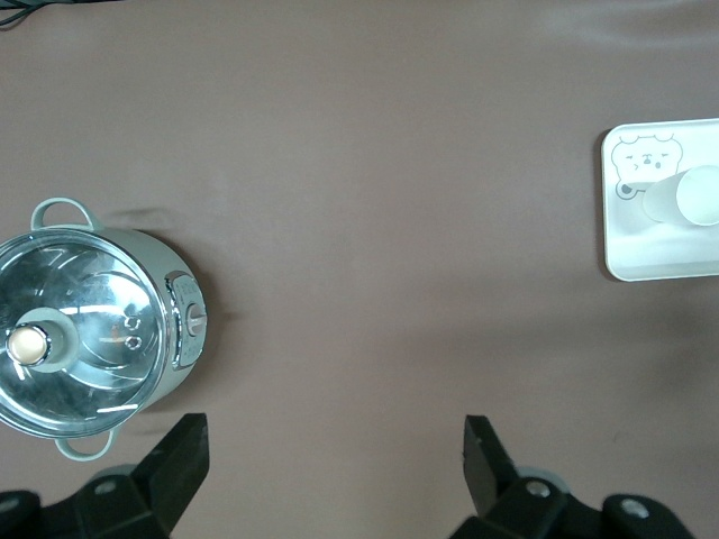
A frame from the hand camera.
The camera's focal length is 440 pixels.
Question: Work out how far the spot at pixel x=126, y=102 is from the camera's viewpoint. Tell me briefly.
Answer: About 0.607 meters.

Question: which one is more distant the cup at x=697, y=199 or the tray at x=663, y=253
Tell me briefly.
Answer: I'd go with the tray.

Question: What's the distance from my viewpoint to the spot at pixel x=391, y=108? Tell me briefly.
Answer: 0.612 meters, roughly.

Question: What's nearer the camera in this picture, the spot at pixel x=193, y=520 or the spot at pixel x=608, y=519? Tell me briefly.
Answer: The spot at pixel x=608, y=519 is in front.

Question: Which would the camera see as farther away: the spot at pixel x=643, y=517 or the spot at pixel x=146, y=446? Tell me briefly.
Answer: The spot at pixel x=146, y=446 is farther.

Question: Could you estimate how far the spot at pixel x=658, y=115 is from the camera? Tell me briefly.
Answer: Around 0.617 meters.

